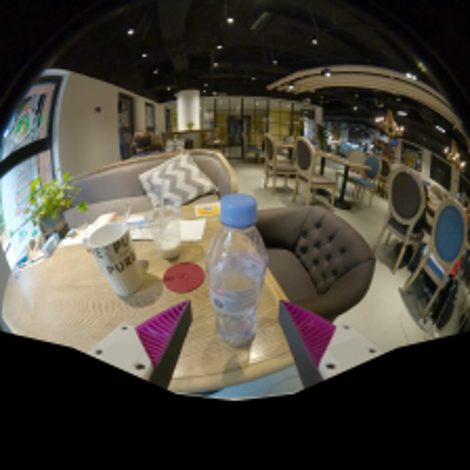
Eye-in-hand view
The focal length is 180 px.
If the round lid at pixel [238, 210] were pushed straight away from the white cup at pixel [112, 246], which way would it move from the camera's view, right or left? -> right
From the camera's view, the white cup is on which side of the round lid: right or left? -> left
If a second camera were placed far out along the first camera's view direction, facing back at it, which object would it see as more distant, the white cup or the round lid? -> the round lid
Would the white bottle at pixel [238, 257] need a longer hook than the white cup to pull it in to the camera? -> no
